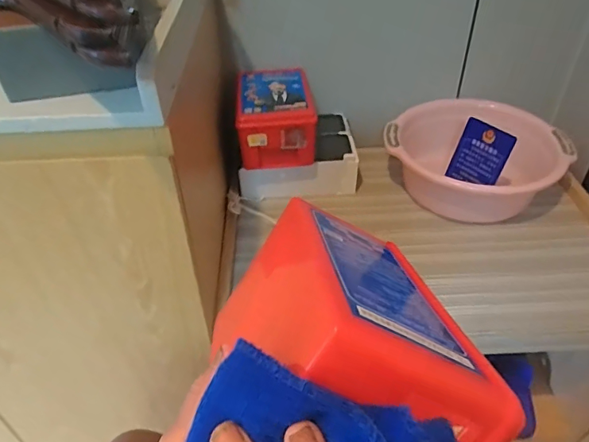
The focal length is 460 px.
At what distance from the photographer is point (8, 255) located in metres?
0.52

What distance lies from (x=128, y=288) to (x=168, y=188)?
16.6 cm

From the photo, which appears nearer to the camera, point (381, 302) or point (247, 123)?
point (381, 302)

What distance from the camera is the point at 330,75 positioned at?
980mm

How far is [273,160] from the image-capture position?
82.9cm

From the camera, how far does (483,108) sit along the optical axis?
903mm

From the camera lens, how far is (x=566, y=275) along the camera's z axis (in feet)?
2.50

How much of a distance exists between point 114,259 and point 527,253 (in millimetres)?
660

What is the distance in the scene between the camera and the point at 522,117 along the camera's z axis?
34.27 inches

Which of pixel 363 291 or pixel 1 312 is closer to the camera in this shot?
pixel 363 291

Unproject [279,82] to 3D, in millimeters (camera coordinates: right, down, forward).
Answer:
(-28, -260, 870)

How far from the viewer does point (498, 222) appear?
2.783 ft

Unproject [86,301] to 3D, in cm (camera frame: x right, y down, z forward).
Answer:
(-25.9, 10.0, 57.8)

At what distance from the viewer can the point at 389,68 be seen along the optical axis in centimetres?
95.7

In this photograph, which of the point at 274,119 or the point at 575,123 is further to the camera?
the point at 575,123

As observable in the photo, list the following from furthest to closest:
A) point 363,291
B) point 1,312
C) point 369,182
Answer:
point 369,182 > point 1,312 > point 363,291

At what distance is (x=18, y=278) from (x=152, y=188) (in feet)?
0.72

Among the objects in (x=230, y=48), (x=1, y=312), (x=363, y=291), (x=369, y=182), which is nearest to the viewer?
(x=363, y=291)

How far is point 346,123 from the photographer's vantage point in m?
0.97

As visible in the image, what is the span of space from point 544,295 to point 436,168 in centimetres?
34.1

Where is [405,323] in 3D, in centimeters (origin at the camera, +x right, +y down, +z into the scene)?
(5.4, 5.0, 22.3)

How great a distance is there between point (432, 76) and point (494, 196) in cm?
28.6

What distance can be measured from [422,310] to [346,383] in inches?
3.63
